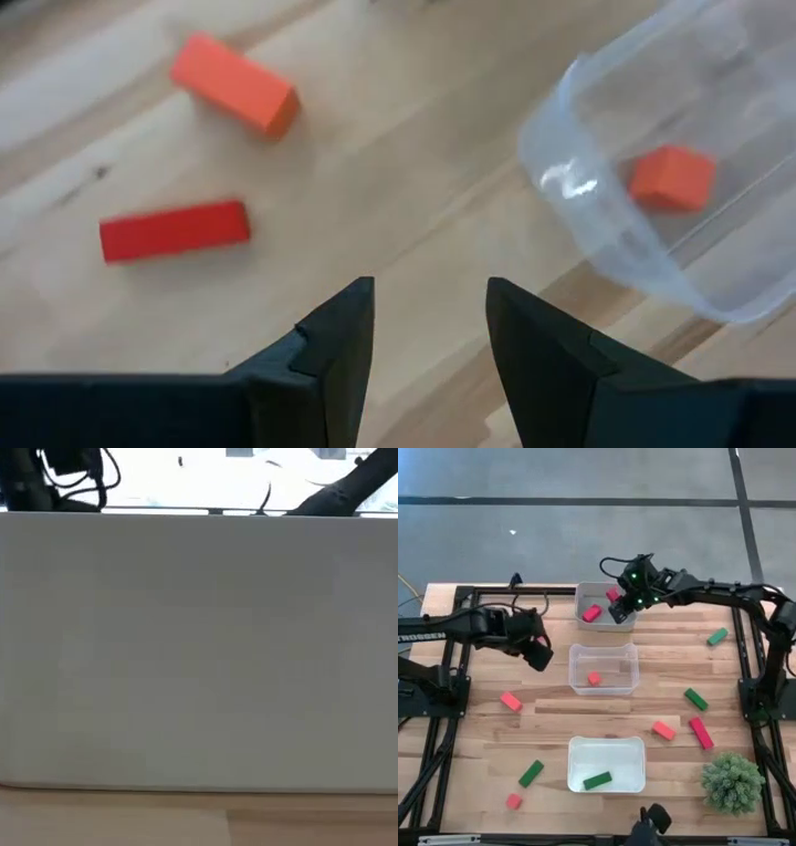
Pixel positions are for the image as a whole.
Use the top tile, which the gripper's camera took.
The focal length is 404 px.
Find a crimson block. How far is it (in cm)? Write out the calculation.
Pixel: (174, 230)
Opposite edges: (102, 244), (247, 219)
Size in pixels = sqrt((247 - 102)^2 + (244 - 219)^2) = 147 px
Actual size: about 7.9 cm
Depth = focal length * actual size / size in pixels = 404 * 7.9 / 147 = 21.7 cm
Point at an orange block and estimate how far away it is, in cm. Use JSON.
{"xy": [237, 84], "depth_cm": 21.4}
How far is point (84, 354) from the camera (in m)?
0.23
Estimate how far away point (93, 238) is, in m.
0.23
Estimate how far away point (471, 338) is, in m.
0.25
